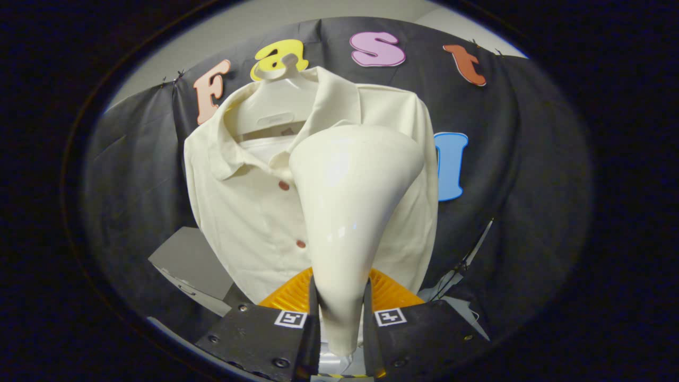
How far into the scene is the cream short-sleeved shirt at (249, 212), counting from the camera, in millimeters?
214 mm
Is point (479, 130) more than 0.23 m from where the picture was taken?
Yes
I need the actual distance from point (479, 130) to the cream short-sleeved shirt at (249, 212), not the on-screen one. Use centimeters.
77.6 cm
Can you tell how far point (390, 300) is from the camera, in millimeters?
83 mm
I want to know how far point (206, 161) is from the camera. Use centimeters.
19.9 cm
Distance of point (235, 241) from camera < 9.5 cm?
No
